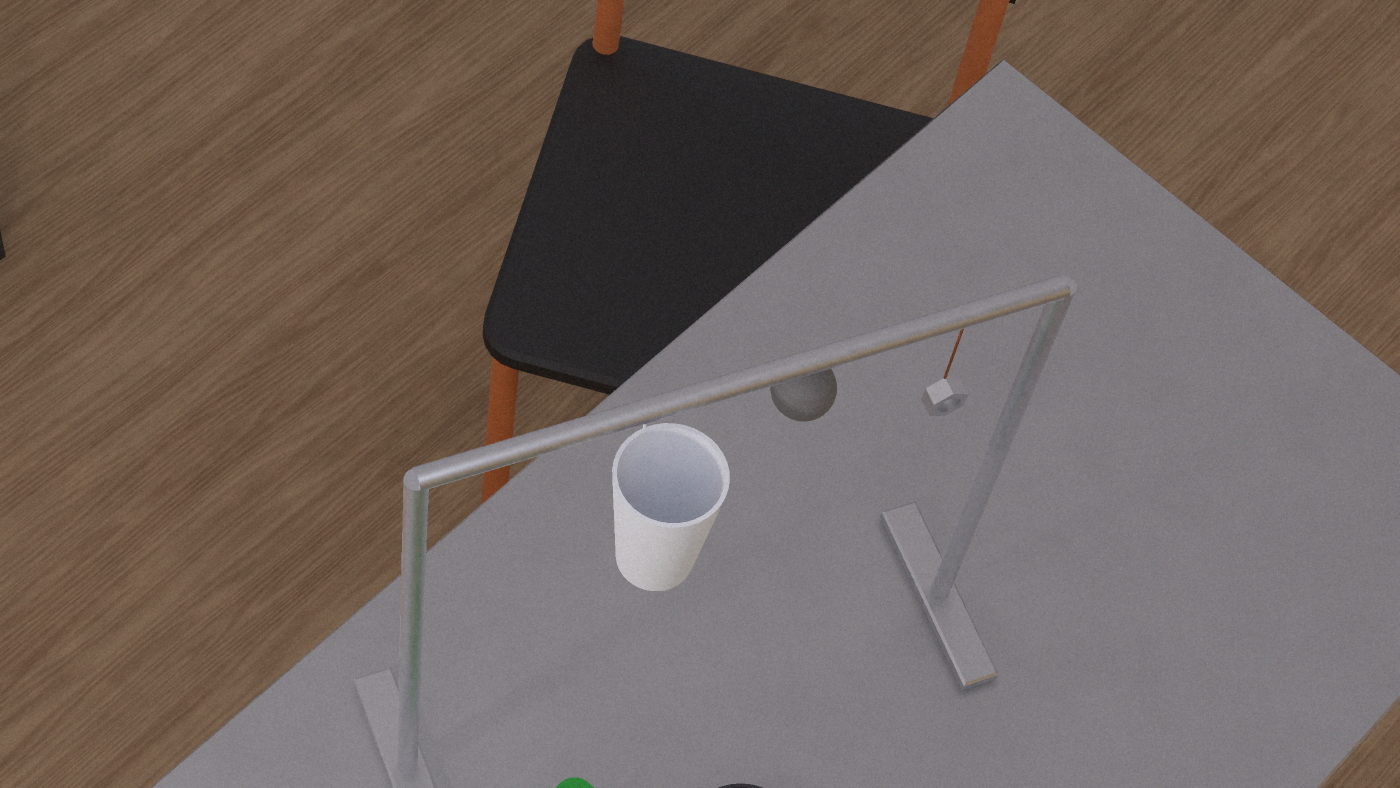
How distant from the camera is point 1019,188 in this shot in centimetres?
240.0

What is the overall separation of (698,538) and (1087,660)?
552 millimetres

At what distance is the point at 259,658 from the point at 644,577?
1364 mm

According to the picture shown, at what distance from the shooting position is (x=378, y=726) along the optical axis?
6.824ft

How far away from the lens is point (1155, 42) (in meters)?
3.620

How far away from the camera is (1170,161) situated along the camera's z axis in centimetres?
352.7

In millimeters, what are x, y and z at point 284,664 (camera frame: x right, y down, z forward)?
(-457, 298, 3061)

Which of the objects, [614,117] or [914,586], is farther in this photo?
[614,117]

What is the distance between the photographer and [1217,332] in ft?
7.701

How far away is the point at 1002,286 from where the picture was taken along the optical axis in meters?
2.348

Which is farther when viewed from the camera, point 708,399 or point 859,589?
point 859,589

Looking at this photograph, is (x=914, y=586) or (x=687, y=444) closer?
(x=687, y=444)

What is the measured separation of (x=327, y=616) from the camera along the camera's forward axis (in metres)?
3.095

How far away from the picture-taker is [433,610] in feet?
7.037

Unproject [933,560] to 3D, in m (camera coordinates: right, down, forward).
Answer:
(0.185, 0.132, 2.198)

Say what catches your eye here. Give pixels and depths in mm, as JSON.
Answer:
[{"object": "ball", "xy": [806, 396], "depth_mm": 1755}, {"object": "cup", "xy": [666, 492], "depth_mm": 1796}]

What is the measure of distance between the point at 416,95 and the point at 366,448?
50.3 centimetres

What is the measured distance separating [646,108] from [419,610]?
1.190 metres
